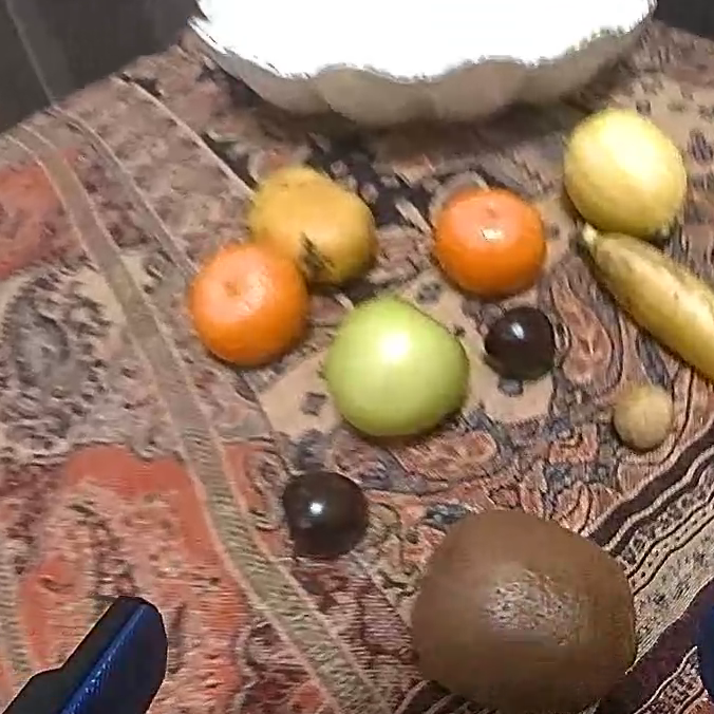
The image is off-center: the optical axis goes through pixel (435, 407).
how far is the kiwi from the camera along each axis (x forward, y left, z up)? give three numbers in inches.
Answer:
(6.2, -0.9, -1.9)
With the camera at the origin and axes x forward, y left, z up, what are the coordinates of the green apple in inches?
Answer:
(8.3, 0.5, 0.6)
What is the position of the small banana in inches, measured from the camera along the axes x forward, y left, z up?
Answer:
(9.2, -3.5, 1.8)
